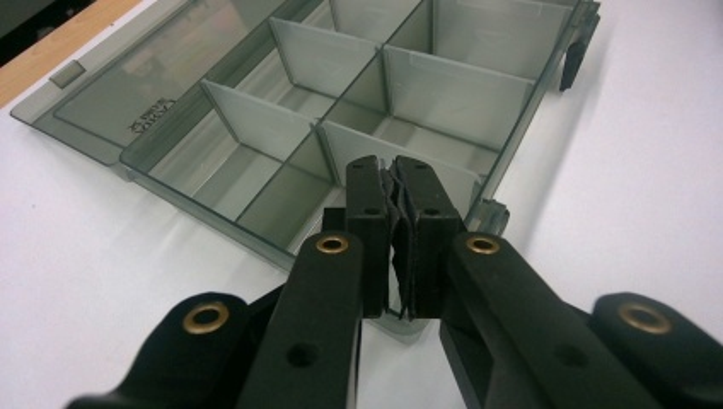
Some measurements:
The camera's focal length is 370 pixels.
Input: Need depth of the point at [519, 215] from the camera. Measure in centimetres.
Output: around 15.2 centimetres
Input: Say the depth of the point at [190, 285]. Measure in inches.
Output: around 6.2 inches
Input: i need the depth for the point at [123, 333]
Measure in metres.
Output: around 0.149 metres
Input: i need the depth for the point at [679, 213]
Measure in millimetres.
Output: around 143 millimetres
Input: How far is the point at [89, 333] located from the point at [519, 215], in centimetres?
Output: around 18.3 centimetres
